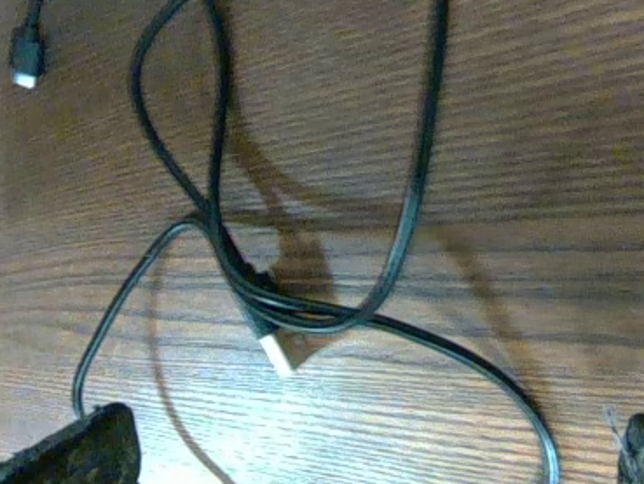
(1) Which lies at the greater depth: the surface at (308,264) or the surface at (606,264)?
[A] the surface at (308,264) [B] the surface at (606,264)
Solution: [A]
(2) Farther one, the surface at (430,242) or the white-tipped plug near (276,350)?
[A] the white-tipped plug near (276,350) [B] the surface at (430,242)
Solution: [A]
(3) Give the depth of the surface at (100,287) relative to the camera.
[A] 3.4 cm [B] 22.9 cm [C] 6.5 cm [D] 12.2 cm
Solution: [B]
